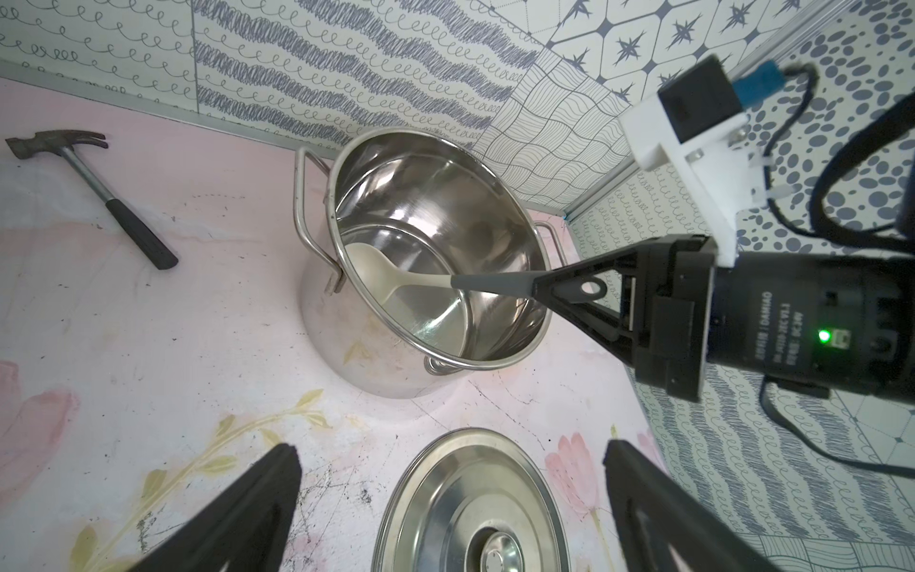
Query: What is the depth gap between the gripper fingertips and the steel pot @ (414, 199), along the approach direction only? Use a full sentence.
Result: Projected onto the approach axis, the distance from the fingertips to the steel pot @ (414, 199) comes to 39.5 cm.
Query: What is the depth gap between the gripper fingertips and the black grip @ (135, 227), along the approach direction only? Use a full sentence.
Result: Projected onto the approach axis, the distance from the fingertips to the black grip @ (135, 227) comes to 24.2 cm.
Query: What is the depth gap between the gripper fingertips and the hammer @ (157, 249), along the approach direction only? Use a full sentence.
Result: Projected onto the approach axis, the distance from the fingertips to the hammer @ (157, 249) comes to 23.6 cm.
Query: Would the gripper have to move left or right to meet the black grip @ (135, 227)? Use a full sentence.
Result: For alignment with the black grip @ (135, 227), the direction of travel is left.
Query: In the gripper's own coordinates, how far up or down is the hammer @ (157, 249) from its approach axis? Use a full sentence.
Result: The up/down move of the end effector in its own frame that lines it up with the hammer @ (157, 249) is 3.2 cm down.
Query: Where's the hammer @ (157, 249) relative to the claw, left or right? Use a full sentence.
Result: Horizontally, the hammer @ (157, 249) is offset from the gripper to the left.
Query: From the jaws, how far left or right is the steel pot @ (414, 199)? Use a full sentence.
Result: The left-right offset of the steel pot @ (414, 199) with respect to the end effector is 5.2 cm to the left.
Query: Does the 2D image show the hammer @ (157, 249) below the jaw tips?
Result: No.
